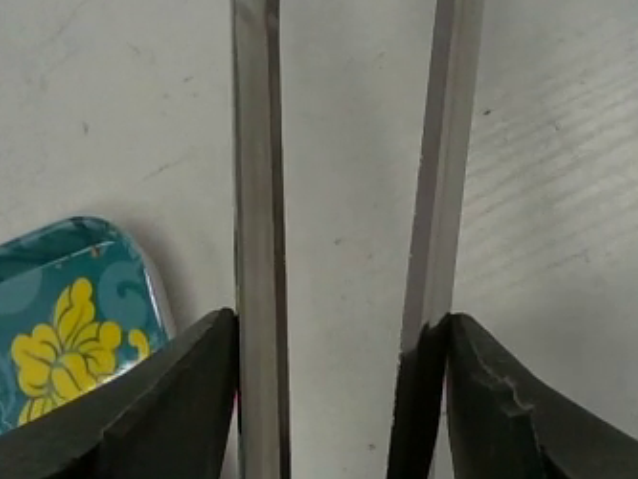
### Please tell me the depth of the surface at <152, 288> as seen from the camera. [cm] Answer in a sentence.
The camera is separated from the surface at <152, 288> by 22.0 centimetres.

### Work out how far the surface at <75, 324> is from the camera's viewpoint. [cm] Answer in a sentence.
The distance between the lens and the surface at <75, 324> is 24.7 centimetres.

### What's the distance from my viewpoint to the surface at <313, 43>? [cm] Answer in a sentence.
Looking through the camera, the surface at <313, 43> is about 21.6 centimetres away.

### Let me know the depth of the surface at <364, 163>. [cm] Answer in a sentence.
The scene depth at the surface at <364, 163> is 21.0 centimetres.

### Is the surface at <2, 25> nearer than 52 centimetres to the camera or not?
yes

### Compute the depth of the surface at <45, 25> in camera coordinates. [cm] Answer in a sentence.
Looking through the camera, the surface at <45, 25> is about 25.4 centimetres away.

